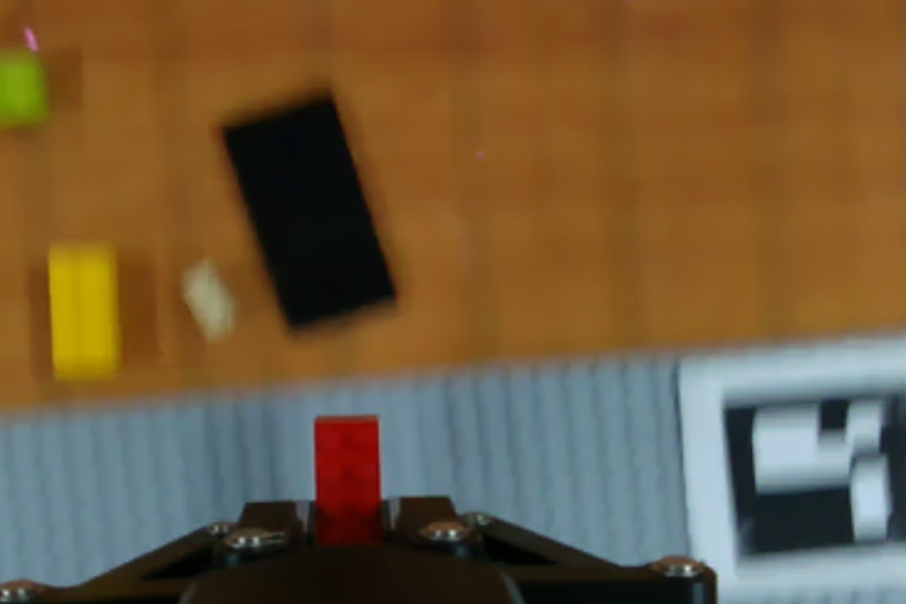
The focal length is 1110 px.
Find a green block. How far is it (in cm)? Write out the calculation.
Location: (8, 70)
Endpoints: (6, 53), (13, 124)
Size in the image = √((13 − 6)² + (124 − 53)²) = 71 px
Physical size ≈ 1.9 cm
Depth = focal length × physical size / size in the image = 1110 × 1.9 / 71 = 29.7 cm
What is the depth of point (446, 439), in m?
0.31
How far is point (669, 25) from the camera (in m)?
0.30
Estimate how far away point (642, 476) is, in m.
0.31
